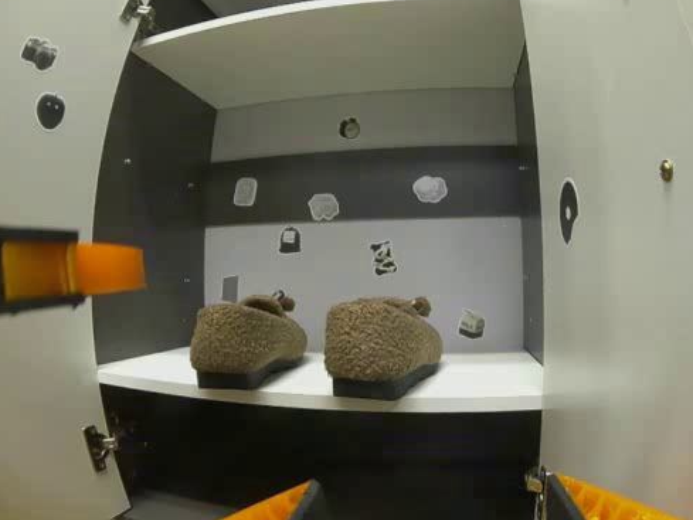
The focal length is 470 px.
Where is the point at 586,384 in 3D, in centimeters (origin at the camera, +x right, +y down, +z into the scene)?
(13.3, 8.1, 22.2)

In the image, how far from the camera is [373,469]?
58.2cm

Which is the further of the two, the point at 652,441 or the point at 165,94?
the point at 165,94

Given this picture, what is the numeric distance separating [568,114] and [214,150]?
2.061 ft

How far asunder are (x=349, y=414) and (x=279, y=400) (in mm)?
285

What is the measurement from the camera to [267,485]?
529 mm

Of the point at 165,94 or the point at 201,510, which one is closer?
the point at 201,510

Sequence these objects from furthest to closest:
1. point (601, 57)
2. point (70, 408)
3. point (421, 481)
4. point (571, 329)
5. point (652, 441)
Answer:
1. point (421, 481)
2. point (70, 408)
3. point (571, 329)
4. point (601, 57)
5. point (652, 441)

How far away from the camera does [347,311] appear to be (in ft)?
1.194

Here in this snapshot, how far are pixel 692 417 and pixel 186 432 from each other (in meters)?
0.669

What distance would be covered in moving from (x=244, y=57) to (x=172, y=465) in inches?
25.49

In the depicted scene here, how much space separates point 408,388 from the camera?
0.390m

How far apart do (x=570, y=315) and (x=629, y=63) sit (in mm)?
180

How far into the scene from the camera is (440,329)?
2.129 feet

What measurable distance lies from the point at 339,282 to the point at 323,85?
348 millimetres

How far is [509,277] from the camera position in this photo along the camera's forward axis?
62.9 centimetres

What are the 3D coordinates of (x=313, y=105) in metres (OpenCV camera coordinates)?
(-0.061, -0.288, 0.713)

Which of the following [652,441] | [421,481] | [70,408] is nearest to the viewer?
[652,441]

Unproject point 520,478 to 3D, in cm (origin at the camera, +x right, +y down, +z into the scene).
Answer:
(22.0, 33.1, 50.6)

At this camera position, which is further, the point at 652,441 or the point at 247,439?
the point at 247,439

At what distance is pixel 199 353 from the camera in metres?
0.406

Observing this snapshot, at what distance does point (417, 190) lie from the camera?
667 mm

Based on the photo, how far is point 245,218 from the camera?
28.53 inches
